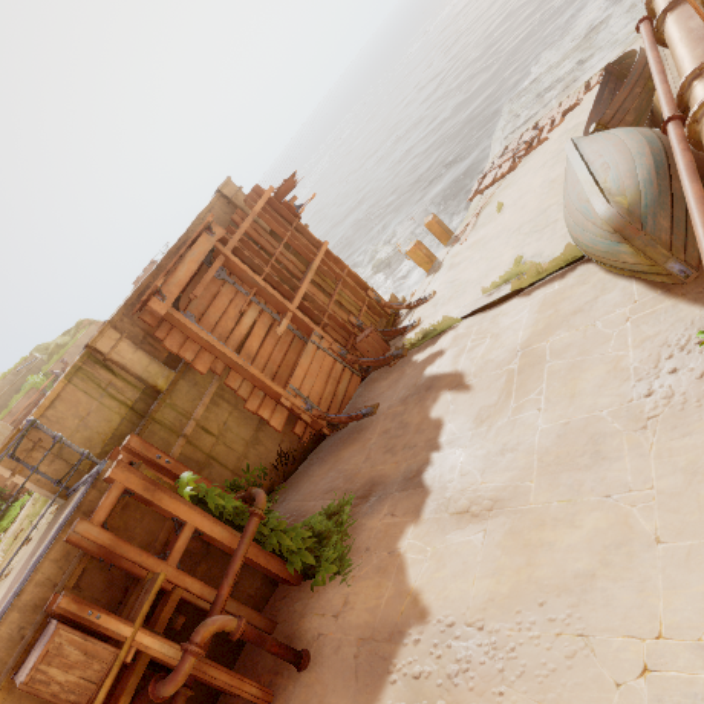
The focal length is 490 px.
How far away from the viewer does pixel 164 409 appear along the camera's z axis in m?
8.40

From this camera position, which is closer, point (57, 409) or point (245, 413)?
point (57, 409)

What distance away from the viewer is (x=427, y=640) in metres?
4.74

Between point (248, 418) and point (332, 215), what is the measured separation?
156 feet

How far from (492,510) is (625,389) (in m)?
1.99

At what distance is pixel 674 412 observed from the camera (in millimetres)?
5051

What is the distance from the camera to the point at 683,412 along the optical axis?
4.98 meters

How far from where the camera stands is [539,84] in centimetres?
2571

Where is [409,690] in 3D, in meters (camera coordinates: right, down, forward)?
(0.53, 3.20, 4.42)

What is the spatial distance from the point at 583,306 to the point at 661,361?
6.13ft

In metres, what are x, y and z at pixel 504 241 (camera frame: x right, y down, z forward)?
(3.52, -2.55, 12.12)

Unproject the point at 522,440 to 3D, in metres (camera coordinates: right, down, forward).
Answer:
(2.08, 1.11, 6.17)

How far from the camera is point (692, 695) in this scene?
3255 mm

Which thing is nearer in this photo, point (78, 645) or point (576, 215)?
point (78, 645)

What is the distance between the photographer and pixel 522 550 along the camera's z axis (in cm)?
498

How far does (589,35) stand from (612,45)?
4092 mm

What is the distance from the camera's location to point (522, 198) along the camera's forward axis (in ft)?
46.2

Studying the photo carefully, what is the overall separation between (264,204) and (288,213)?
71 cm

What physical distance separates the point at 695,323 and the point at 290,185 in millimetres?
9555

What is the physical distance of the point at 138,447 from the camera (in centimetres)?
601

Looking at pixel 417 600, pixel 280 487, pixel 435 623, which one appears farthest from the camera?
pixel 280 487

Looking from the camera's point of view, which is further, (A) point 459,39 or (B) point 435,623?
(A) point 459,39

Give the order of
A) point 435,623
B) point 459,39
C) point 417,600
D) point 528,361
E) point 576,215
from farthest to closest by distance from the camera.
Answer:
point 459,39 → point 576,215 → point 528,361 → point 417,600 → point 435,623
